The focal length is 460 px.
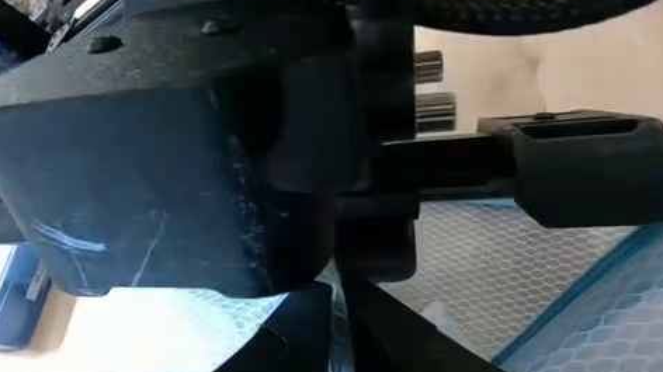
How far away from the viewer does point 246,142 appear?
0.062 m

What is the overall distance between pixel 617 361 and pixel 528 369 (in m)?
0.029

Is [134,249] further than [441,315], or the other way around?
[441,315]

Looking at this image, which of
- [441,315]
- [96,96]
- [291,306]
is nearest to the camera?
[96,96]

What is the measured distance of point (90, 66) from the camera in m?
0.070

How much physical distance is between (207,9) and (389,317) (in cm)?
7.4

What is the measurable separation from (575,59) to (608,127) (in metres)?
0.151

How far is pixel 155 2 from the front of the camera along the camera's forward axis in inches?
4.20

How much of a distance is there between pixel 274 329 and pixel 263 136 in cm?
3.1

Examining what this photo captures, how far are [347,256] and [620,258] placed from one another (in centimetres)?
12.0

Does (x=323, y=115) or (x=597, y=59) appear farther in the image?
(x=597, y=59)

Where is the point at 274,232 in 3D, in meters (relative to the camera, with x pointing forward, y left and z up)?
(0.070, 0.009, -0.007)

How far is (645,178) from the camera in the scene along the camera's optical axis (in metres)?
0.098

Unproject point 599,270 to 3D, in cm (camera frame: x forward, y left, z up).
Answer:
(17.8, -10.1, -3.2)

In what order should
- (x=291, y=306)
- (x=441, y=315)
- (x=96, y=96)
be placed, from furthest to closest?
(x=441, y=315) → (x=291, y=306) → (x=96, y=96)

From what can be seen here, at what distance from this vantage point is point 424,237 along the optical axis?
22.8 centimetres

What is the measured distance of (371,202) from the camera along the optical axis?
0.117 m

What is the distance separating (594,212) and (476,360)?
54mm

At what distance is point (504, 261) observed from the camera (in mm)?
203

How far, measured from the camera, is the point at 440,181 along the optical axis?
4.40 inches

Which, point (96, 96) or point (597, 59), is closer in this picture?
point (96, 96)

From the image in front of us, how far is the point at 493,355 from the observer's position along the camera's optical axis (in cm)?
18.5

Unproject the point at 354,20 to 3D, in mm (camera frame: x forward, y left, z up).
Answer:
(90, -4, 32)
